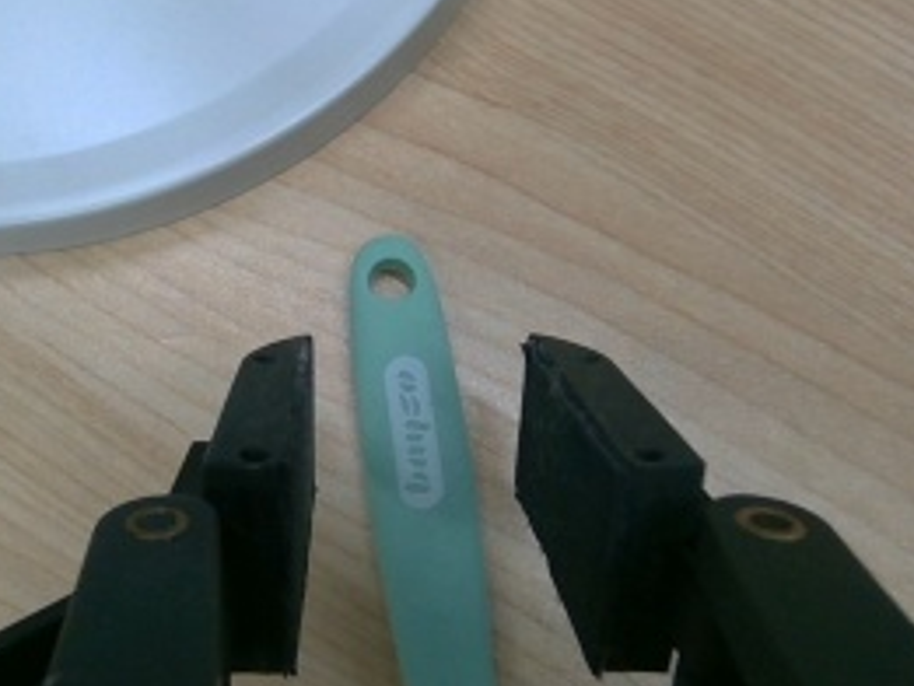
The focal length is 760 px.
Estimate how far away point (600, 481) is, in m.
0.076
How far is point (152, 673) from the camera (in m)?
0.052
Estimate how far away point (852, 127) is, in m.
0.142
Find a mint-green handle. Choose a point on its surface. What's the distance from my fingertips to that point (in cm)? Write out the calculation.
Where the fingertips would meet: pixel (416, 393), depth ≈ 11.2 cm
Mint-green handle: pixel (411, 421), depth ≈ 12.4 cm
Ahead = object depth − fingertip depth = 12.4 − 11.2 = 1.2 cm
Right of the fingertips ≈ 0.0 cm
Down from the fingertips ≈ 0.5 cm
Total distance = √(ahead² + right² + down²) = √(1.2² + 0.0² + 0.5²) = 1.3 cm
